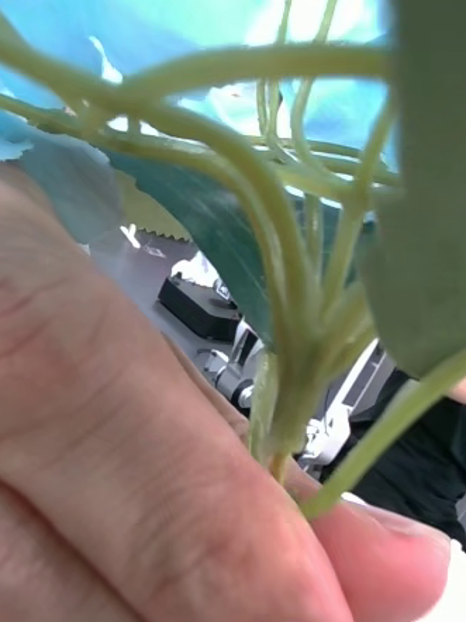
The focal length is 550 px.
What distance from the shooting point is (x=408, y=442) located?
4.536 feet

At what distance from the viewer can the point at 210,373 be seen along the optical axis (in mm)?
2885

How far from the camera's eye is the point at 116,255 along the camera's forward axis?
4.962 metres

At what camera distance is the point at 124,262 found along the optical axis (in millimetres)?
4887
